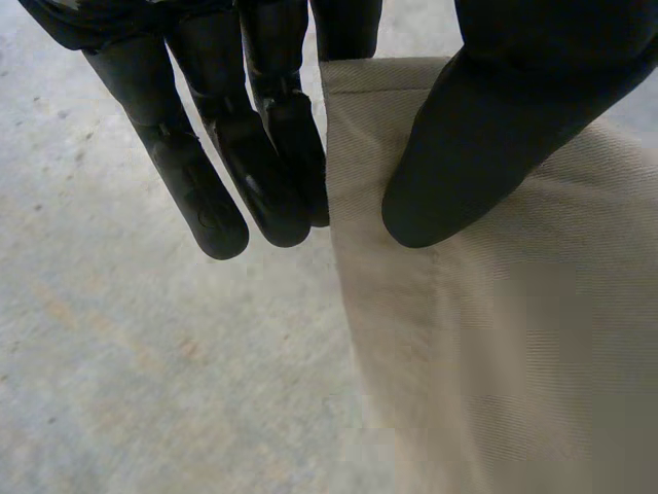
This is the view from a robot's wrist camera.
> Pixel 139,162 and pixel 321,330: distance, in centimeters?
Approximately 41.2 cm
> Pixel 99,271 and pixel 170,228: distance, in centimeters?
Approximately 12.3 cm
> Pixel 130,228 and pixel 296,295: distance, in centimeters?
Approximately 28.6 cm
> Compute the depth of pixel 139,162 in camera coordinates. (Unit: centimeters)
Approximately 67.1 cm
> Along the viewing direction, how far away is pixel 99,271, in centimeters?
Approximately 61.7 cm
